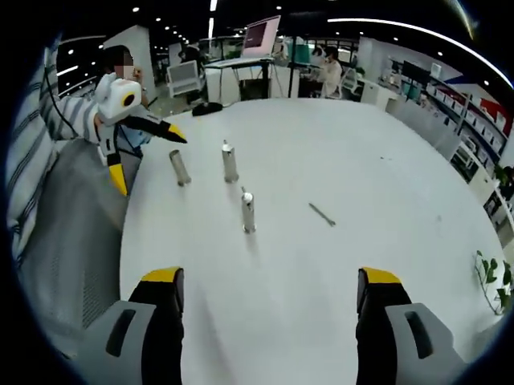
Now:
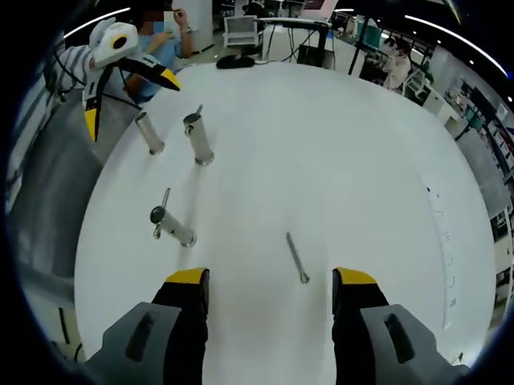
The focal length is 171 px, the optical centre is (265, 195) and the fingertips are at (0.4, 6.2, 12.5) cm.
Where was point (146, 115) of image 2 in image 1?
[178, 153]
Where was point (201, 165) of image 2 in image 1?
[231, 183]
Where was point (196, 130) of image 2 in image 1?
[230, 155]
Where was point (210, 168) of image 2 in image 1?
[238, 184]
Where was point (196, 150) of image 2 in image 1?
[226, 171]
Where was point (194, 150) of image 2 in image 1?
[225, 171]
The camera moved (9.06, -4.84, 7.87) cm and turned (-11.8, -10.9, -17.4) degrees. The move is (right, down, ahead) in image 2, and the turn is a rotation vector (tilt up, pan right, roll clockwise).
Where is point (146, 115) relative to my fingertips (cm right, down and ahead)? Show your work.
Same point in image 1: (178, 153)
Lens distortion: too large to triangulate
Depth by eye ≈ 15.8 cm
Right of the camera ≈ -14.9 cm
Down from the camera ≈ -10.0 cm
Offset = (right, down, depth) − fingertips = (-14.9, -10.0, 15.8) − (0.4, 6.2, 12.5) = (-15.3, -16.2, 3.3) cm
Would the fingertips close on that exact spot? no
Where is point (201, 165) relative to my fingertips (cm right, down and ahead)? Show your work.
Same point in image 1: (231, 183)
Lens distortion: small
With the camera's turn undone = (231, 183) rotated by (11.8, 10.9, 17.4) degrees = (274, 142)
Shift in x = 274 − 201 = 73 px
Pixels from centre = 274 − 265 = 9 px
Depth = (focal length × move right − pixels from centre × move ahead) / shift = (171 × 9.06 − 9 × 7.87) / 73 = (1549.26 − 70.83) / 73 = 1478.43 / 73 = 20.3 cm
Right of the camera ≈ -8.1 cm
Down from the camera ≈ -3.8 cm
Offset = (right, down, depth) − fingertips = (-8.1, -3.8, 20.3) − (0.4, 6.2, 12.5) = (-8.5, -10.0, 7.8) cm
Would the fingertips close on that exact spot? no
